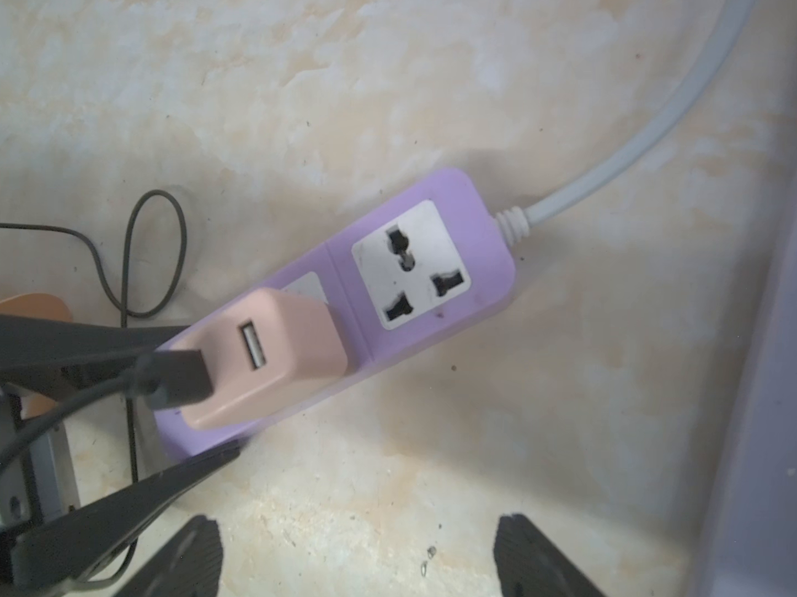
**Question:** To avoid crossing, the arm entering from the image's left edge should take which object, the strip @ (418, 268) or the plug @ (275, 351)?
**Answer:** the plug

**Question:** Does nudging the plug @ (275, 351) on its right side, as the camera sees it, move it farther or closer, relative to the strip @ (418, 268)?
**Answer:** farther

